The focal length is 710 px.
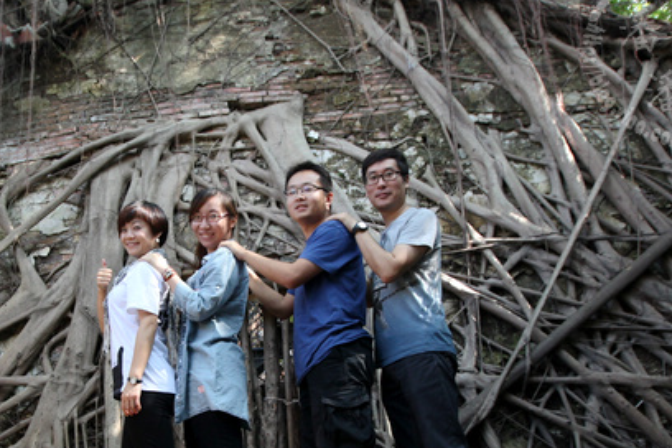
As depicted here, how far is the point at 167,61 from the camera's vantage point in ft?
17.8

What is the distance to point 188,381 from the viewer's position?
105 inches

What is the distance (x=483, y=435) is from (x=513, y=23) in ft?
10.3

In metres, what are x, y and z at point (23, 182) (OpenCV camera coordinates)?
(-2.17, -0.29, 4.84)

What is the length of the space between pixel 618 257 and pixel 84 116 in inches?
147

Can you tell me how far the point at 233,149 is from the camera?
487 cm

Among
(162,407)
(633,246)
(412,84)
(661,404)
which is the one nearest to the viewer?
(162,407)

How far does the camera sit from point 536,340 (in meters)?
3.90

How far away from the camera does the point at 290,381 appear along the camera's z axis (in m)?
3.38

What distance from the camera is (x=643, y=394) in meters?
3.72

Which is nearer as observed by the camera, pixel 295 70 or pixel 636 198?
pixel 636 198

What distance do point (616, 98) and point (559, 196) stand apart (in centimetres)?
96

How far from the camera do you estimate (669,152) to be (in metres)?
4.66

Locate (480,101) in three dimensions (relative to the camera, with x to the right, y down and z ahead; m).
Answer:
(0.98, -0.83, 5.07)

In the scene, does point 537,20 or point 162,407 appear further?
point 537,20

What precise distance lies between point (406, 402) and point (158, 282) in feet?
3.47

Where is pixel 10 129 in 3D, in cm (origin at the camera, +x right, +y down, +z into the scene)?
(-242, -70, 519)

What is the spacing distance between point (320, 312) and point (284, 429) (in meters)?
1.08

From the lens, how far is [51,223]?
4.67 meters

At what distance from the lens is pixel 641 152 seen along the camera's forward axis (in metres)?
4.74

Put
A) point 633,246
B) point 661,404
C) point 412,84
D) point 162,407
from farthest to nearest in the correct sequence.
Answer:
point 412,84 > point 633,246 > point 661,404 > point 162,407

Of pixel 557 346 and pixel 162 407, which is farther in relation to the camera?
pixel 557 346

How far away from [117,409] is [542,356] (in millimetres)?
2244
